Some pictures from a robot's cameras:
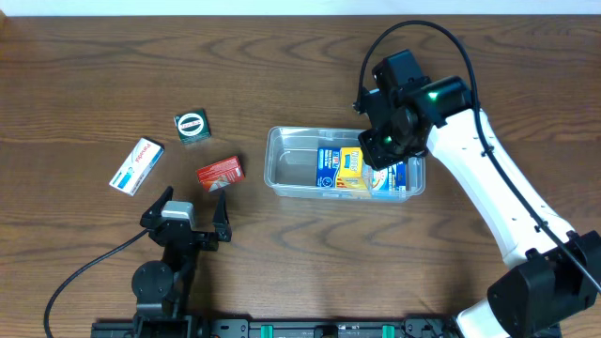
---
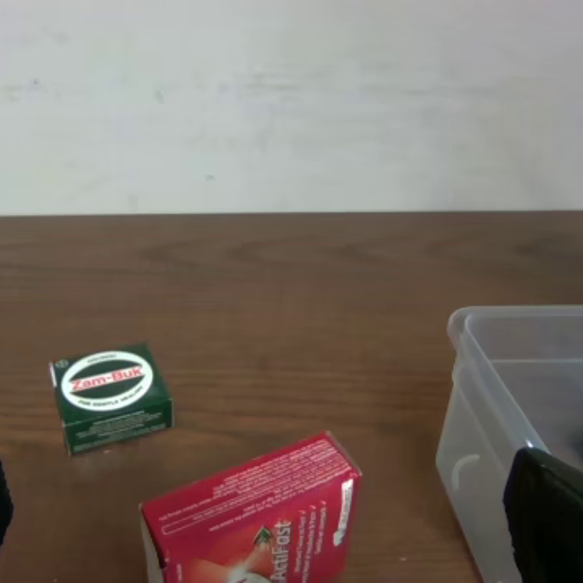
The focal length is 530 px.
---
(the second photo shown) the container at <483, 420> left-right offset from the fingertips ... 10.1cm right
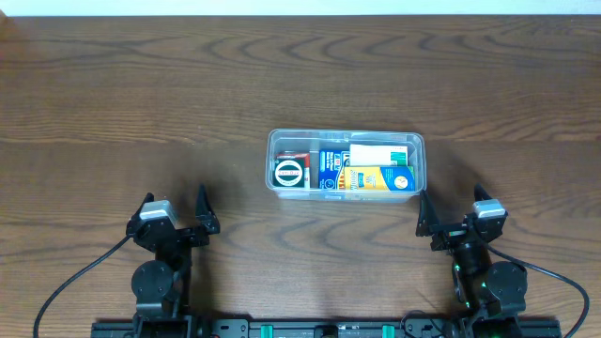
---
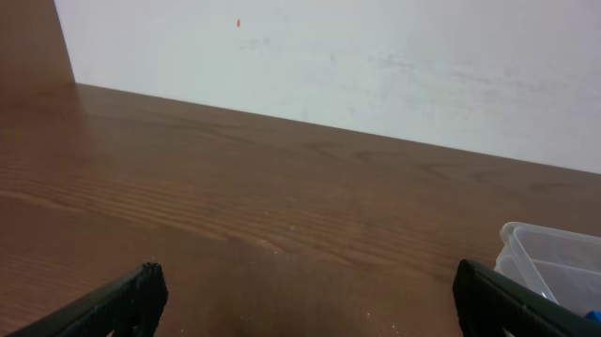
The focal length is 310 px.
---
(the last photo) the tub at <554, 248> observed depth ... 25.3cm
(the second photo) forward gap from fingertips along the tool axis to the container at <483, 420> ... 10.5cm
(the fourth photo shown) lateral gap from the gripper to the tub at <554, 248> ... 21.1cm right
